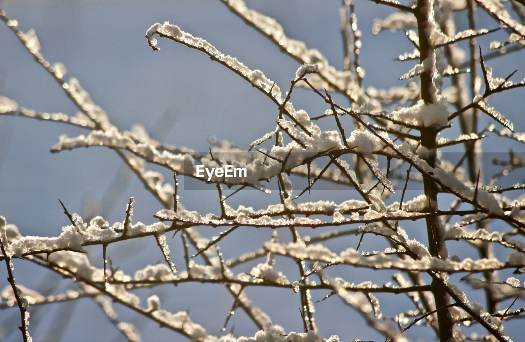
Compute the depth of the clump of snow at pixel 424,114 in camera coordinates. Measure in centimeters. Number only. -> 46.7
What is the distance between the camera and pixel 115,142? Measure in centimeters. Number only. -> 49.5
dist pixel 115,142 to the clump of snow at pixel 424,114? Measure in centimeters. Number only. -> 30.5
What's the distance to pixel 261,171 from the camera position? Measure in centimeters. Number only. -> 41.5
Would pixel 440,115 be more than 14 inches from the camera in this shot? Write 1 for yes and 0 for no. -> 1
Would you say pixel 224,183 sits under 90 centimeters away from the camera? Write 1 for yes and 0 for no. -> 1
